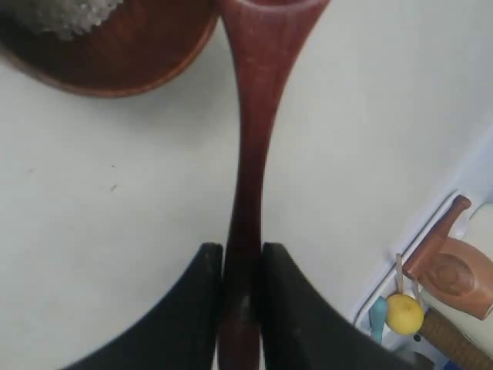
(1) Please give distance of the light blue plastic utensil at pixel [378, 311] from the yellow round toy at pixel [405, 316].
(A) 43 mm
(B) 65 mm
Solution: A
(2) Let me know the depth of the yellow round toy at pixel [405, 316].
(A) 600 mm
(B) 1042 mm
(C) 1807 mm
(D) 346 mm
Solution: A
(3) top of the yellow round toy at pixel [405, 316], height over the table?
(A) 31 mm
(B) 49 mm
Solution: B
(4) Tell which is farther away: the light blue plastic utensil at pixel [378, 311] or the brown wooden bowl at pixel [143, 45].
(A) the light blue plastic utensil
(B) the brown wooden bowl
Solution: A
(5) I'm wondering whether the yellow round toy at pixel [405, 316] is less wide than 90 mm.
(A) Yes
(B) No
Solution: A
